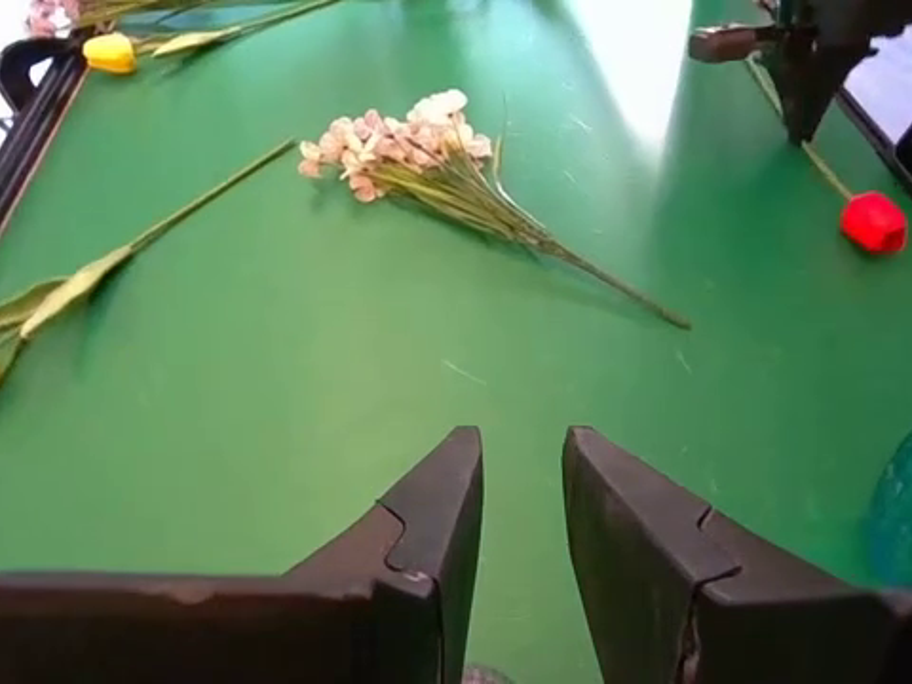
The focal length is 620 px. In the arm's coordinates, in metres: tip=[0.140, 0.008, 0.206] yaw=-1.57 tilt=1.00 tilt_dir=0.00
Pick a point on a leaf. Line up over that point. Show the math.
Leaf: pixel (84, 282)
Going straight down, the gripper lands at: (469, 675)
Error right in the picture ≈ -0.262 m
Error up in the picture ≈ 0.243 m
Picture right, in the arm's axes = (cos(yaw), sin(yaw)) = (cos(-1.57), sin(-1.57)) = (0.001, -1.000)
Picture up, in the arm's axes = (-sin(yaw), cos(yaw)) = (1.000, 0.001)
Move = error right × picture right + error up × picture up = -0.262 × (0.001, -1.000) + 0.243 × (1.000, 0.001) = (0.243, 0.262) m
New position = tip + move = (0.140, 0.008) + (0.243, 0.262) = (0.383, 0.270) m
Length of the move = √(0.243² + 0.262²) = 0.357 m
Lined up before the move (within 0.02 m)? 0.357 ≥ 0.02, so no
